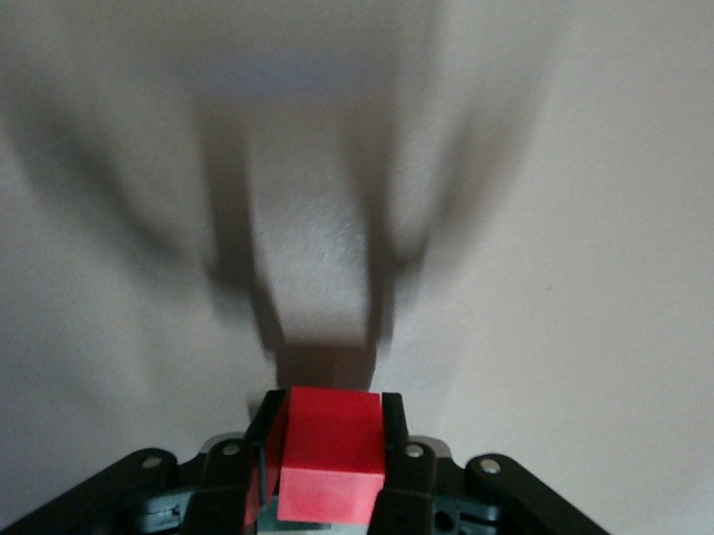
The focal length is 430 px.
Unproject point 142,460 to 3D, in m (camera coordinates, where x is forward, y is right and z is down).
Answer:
(0.109, -0.055, 0.048)

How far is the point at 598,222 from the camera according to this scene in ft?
0.44

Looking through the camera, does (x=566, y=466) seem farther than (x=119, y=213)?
Yes

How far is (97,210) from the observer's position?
4.89 inches

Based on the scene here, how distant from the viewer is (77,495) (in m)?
0.10

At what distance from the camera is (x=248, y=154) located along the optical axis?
0.381 ft

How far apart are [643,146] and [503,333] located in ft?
0.25

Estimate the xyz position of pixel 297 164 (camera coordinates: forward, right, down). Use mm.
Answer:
(119, -17, -30)

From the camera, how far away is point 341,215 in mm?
129

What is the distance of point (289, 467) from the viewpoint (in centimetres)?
13.3

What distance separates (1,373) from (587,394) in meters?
0.24

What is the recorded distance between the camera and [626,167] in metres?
0.12

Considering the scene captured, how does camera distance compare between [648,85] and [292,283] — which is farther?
[292,283]

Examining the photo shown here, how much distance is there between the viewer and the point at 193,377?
170 millimetres

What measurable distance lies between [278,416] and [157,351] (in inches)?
2.16

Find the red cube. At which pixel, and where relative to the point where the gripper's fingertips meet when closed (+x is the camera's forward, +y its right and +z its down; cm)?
(329, 450), offset (-2.6, 0.0, -0.5)

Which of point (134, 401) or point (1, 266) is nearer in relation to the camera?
point (1, 266)

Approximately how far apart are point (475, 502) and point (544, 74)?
0.11 meters
